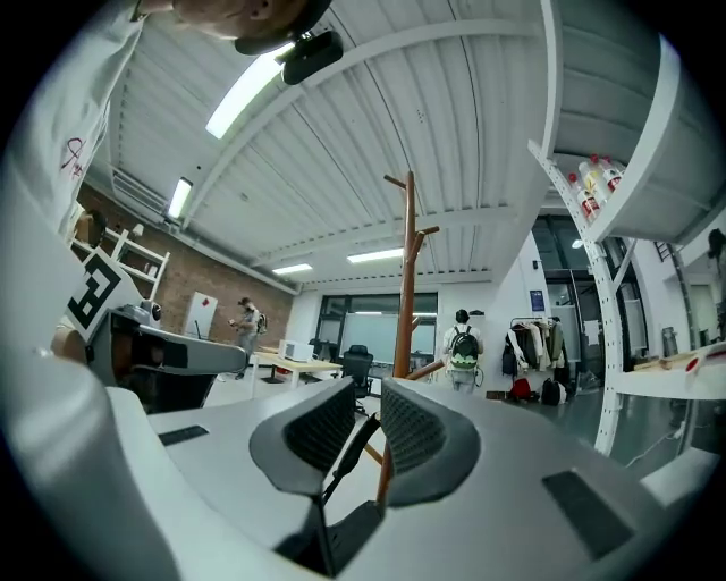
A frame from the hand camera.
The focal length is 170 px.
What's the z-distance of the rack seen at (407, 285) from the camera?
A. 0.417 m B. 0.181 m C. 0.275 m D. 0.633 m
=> A
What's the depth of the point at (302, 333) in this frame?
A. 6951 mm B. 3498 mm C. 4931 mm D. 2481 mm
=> C
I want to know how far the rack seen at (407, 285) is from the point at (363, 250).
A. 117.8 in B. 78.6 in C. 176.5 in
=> A
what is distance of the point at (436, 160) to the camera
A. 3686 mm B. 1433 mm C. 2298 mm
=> B
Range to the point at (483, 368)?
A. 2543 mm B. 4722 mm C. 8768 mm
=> A
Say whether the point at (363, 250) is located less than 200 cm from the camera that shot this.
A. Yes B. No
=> B
